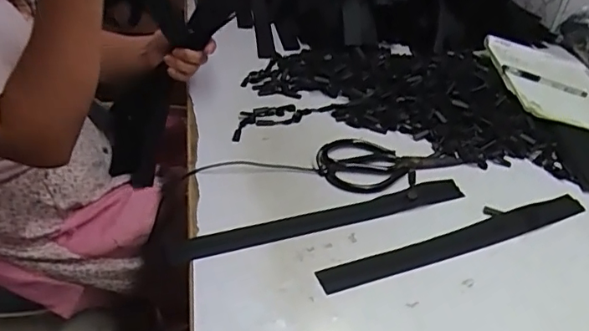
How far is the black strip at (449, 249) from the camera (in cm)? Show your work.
Endpoints: (321, 285), (577, 202)
True size ≈ 29.4 cm
Size in pixels = √((577 - 321)² + (285 - 202)²) = 269 px
Focal length ≈ 530 px
Distance from the camera = focal length · true size / size in pixels = 530 · 29.4 / 269 = 57.9 cm
